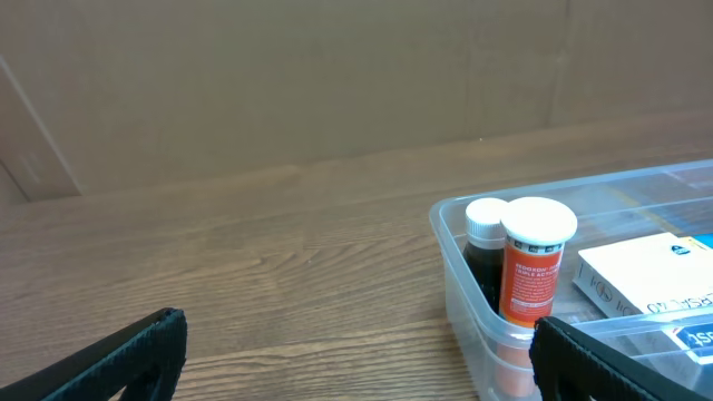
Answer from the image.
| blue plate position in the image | not in view |
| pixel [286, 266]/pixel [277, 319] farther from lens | pixel [286, 266] |
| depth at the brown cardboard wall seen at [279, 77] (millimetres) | 536 |
